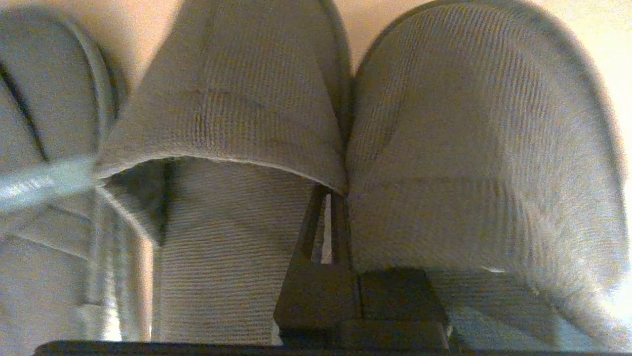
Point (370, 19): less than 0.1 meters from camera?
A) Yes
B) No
B
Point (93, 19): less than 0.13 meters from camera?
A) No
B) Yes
A
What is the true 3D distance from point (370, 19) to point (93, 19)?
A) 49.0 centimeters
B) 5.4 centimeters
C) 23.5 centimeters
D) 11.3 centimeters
C
